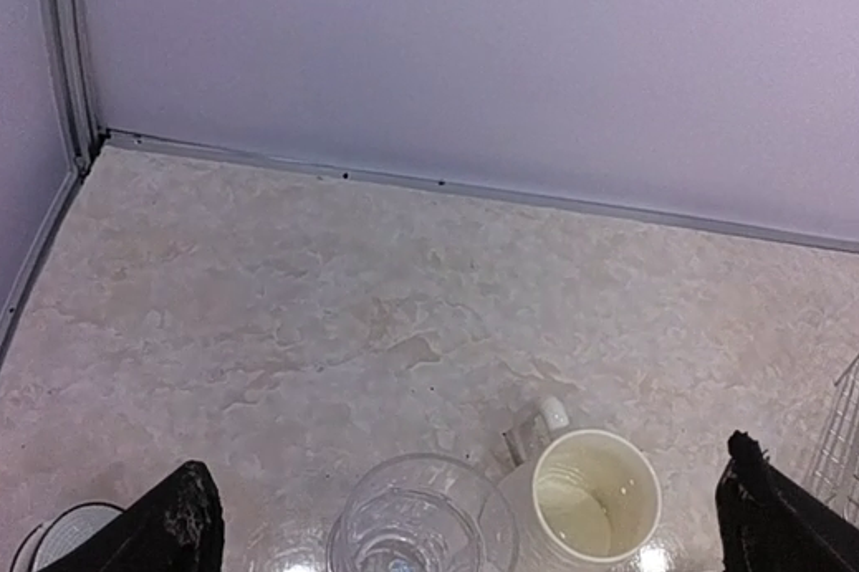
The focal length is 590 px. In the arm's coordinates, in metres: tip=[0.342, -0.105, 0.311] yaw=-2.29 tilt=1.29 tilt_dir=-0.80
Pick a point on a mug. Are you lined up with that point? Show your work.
Mug: at (591, 505)
Going straight down, the gripper lands: below the picture
Error right in the picture ≈ 0.183 m
Error up in the picture ≈ 0.099 m
Picture right, in the arm's axes = (cos(yaw), sin(yaw)) = (cos(-2.29), sin(-2.29)) = (-0.659, -0.752)
Picture up, in the arm's axes = (-sin(yaw), cos(yaw)) = (0.752, -0.659)
Move = error right × picture right + error up × picture up = 0.183 × (-0.659, -0.752) + 0.099 × (0.752, -0.659) = (-0.046, -0.203) m
Target = tip + move = (0.342, -0.105) + (-0.046, -0.203) = (0.296, -0.308) m
Length of the move = √((-0.046)² + (-0.203)²) = 0.208 m
Lined up (within 0.02 m)? 0.208 ≥ 0.02, so no
